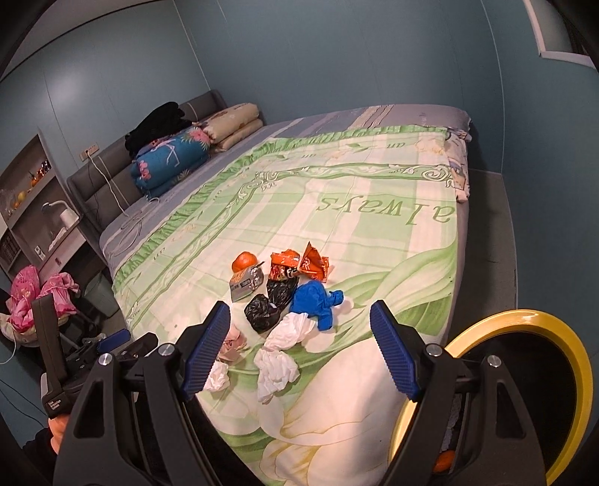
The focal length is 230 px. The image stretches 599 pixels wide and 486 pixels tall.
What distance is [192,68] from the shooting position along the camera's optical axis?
5.926ft

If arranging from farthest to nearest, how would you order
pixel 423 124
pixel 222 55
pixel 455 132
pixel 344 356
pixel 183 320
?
pixel 222 55 → pixel 423 124 → pixel 455 132 → pixel 183 320 → pixel 344 356

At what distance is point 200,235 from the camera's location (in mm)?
720

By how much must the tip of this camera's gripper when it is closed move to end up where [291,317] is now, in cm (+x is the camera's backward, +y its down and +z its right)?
(-21.0, 7.8, -1.5)

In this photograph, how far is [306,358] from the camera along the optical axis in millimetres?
303

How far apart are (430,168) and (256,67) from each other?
1919mm

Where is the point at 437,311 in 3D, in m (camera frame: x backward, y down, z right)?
(-0.292, 0.105, 0.207)

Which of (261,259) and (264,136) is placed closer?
(261,259)

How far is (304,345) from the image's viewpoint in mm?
320

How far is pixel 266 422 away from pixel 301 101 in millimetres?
2055

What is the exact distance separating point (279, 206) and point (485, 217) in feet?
3.544

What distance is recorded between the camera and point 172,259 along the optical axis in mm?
660

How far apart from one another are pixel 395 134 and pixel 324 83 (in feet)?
3.651

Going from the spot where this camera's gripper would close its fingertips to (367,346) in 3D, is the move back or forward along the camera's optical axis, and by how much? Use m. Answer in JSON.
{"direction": "forward", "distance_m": 0.157}

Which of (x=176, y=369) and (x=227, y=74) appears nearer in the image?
(x=176, y=369)

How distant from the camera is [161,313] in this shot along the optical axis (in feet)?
1.556

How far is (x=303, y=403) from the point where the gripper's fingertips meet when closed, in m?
0.212

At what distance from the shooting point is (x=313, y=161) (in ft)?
2.713

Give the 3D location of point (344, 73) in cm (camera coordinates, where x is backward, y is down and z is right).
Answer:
(-133.0, -123.6, 31.7)

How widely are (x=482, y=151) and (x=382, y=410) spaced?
5.520ft

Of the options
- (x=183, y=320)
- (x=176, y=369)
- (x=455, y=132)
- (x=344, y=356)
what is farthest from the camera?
(x=455, y=132)

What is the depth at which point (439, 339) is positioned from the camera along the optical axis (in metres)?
0.264

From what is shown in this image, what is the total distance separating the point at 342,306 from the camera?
13.88 inches

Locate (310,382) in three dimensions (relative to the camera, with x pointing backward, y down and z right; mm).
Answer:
(-270, 190, 14)

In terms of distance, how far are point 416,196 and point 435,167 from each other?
162 mm

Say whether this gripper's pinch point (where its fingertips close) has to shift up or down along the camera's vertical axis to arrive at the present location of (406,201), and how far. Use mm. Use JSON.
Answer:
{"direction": "up", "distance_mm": 130}

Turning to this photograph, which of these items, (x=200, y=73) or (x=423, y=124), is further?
(x=200, y=73)
